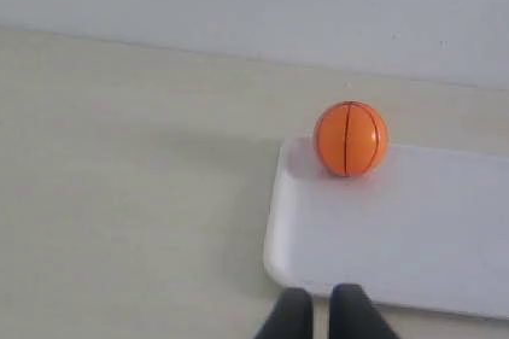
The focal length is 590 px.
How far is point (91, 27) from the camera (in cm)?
64.7
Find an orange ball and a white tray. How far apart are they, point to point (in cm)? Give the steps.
Orange ball: at (350, 138), depth ~ 45.3 cm
White tray: at (480, 247), depth ~ 43.5 cm
Difference in the image plane ~ 12.5 cm
Depth difference = 45.3 - 43.5 = 1.8 cm
Distance = sqrt(difference in the image plane**2 + depth difference**2) = sqrt(12.5**2 + 1.8**2) = 12.6 cm
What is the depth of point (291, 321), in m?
0.099
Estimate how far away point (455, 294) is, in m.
0.392
